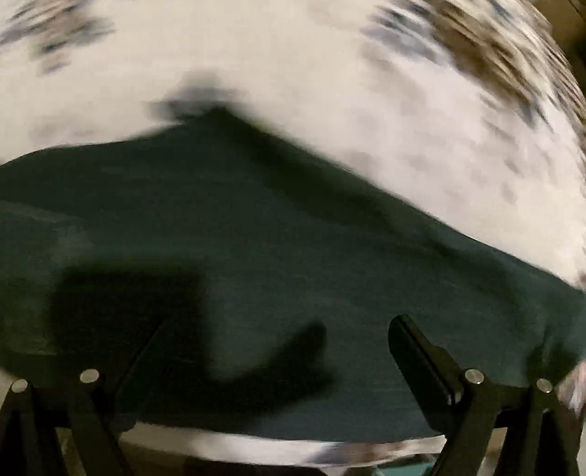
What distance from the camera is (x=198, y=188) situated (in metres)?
0.128

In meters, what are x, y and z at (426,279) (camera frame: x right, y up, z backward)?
(0.075, -0.023, -0.144)

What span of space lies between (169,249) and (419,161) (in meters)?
0.165

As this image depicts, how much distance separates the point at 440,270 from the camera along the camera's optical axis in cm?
14.7

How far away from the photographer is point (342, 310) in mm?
134

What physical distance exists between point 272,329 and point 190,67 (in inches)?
6.68

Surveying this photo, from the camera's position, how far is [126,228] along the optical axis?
0.391ft

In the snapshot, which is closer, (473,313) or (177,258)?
(177,258)

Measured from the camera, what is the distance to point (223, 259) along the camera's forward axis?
0.417ft

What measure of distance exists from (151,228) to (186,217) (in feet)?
0.061

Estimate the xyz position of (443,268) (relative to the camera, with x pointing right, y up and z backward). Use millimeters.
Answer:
(89, -18, -148)

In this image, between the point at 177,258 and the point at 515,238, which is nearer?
the point at 177,258

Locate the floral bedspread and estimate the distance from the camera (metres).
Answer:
[278,39], 0.163 metres

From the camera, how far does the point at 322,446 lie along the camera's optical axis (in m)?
0.128

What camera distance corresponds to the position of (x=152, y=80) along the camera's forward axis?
0.492 feet

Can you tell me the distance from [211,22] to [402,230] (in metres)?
0.196

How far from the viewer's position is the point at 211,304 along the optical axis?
124 millimetres
